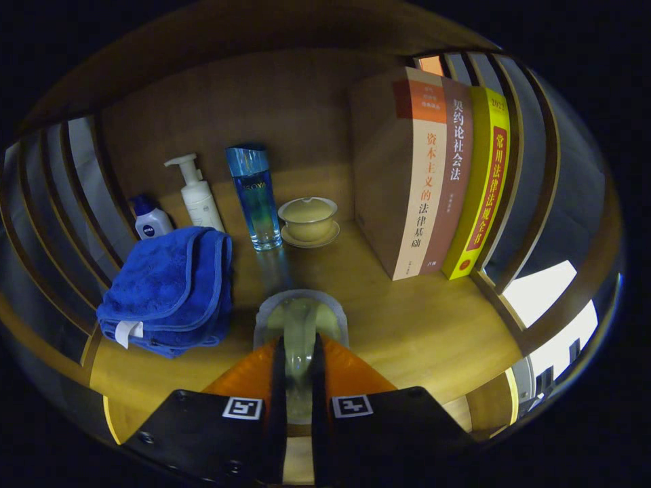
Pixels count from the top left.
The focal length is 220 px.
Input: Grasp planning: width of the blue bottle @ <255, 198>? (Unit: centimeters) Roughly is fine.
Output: About 5 cm, judging by the image.
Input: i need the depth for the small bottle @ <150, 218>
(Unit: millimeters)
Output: The small bottle @ <150, 218> sits about 318 mm away.
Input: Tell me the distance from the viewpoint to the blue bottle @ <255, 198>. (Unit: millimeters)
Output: About 305 mm.
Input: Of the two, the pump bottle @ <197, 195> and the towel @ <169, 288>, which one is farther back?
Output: I'd go with the pump bottle.
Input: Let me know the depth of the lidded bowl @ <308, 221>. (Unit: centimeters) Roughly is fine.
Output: The depth is 31 cm.
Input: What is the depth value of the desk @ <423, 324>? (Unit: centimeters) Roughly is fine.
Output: About 21 cm from the camera.
